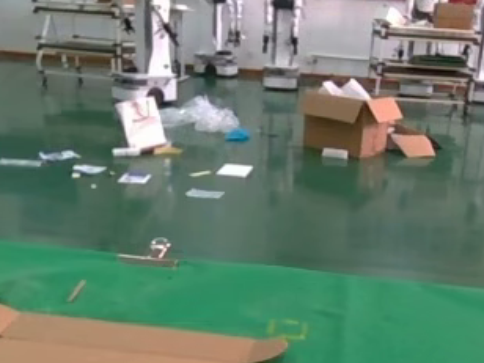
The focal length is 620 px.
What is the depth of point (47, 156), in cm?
368.0
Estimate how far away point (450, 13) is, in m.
5.447
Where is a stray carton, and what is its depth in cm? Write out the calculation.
Location: (349, 124)
Opposite edges: (303, 121), (388, 129)
Apparent size = sqrt((388 - 303)^2 + (129 - 121)^2) = 85 px
Real size ≈ 57.8 cm
Depth = focal length * real size / apparent size = 620 * 57.8 / 85 = 421.6 cm
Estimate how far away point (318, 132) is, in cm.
419.0
